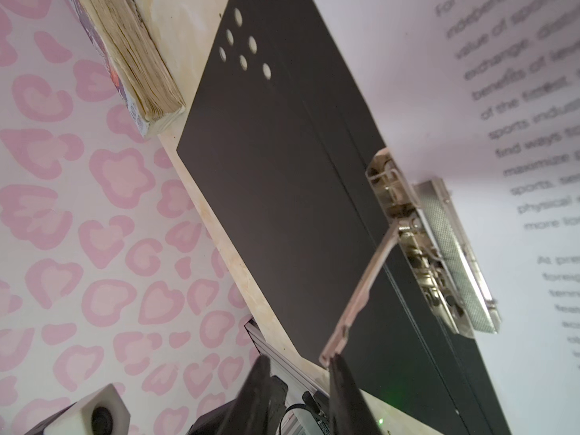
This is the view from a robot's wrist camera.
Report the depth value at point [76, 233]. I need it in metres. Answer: approx. 0.400 metres
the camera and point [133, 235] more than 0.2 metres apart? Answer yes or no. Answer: yes
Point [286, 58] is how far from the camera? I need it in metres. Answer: approx. 0.135 metres
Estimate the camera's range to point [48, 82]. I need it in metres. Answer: approx. 0.371 metres
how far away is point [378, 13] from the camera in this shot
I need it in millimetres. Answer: approx. 89 millimetres
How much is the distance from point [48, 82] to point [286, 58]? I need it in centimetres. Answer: approx. 41.2 centimetres
